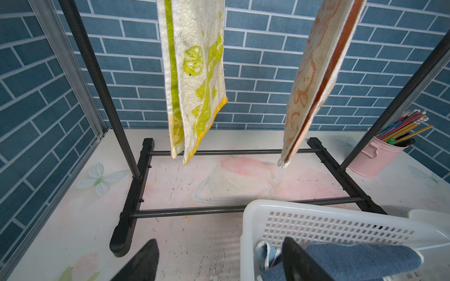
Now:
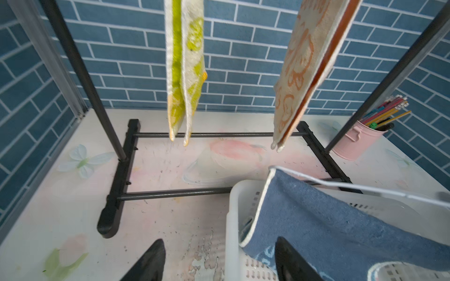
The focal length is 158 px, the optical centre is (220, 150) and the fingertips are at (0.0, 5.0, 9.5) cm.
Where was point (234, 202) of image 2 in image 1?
[247, 224]
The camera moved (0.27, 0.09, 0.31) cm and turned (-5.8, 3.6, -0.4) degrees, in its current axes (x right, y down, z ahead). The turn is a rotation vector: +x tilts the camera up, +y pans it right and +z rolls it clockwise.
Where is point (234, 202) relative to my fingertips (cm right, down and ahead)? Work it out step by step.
Same point in image 1: (247, 224)
Lens distortion: small
With the camera's turn undone = (247, 224) rotated by (5.8, -3.6, 0.4) degrees = (236, 205)
Parallax in y = 205 - 202 = 3 px, too small to triangulate
Estimated depth: about 24.3 cm
Right of the camera: about 2.1 cm
Down from the camera: about 7.6 cm
Offset = (right, down, depth) - fingertips = (2.1, 7.6, 24.3) - (0.0, 5.0, 9.5) = (2.1, 2.6, 14.8) cm
Is that point where the fingertips would close? no
